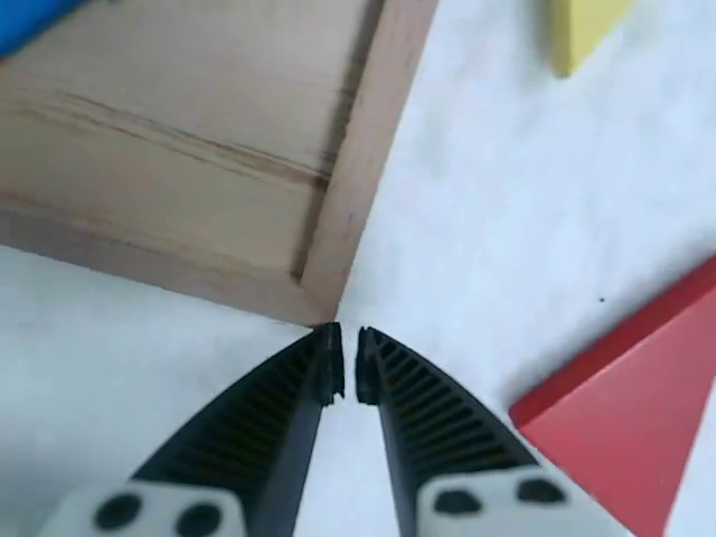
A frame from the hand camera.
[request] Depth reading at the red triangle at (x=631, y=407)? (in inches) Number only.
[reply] 5.2
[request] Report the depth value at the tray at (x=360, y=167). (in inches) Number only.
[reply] 4.4
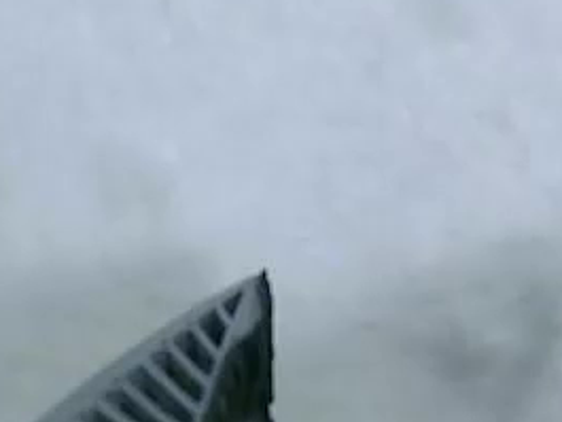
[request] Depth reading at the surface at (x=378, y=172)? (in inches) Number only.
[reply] 5.5
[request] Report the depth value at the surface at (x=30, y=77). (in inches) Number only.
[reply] 5.9
